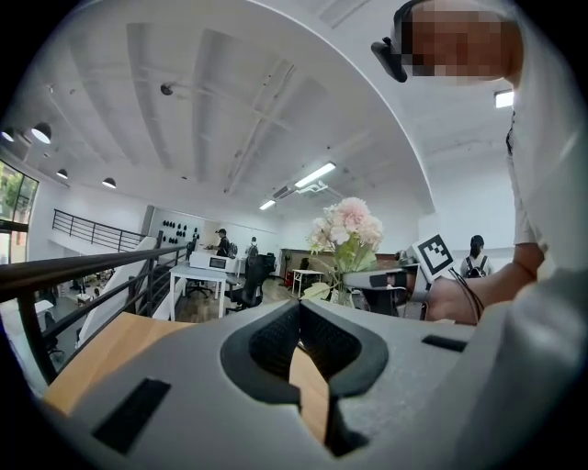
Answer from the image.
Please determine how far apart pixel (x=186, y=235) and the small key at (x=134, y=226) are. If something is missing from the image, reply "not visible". not visible
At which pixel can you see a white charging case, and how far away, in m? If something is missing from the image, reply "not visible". not visible
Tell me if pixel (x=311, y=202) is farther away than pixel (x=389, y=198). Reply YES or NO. YES
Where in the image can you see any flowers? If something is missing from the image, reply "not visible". (x=347, y=229)
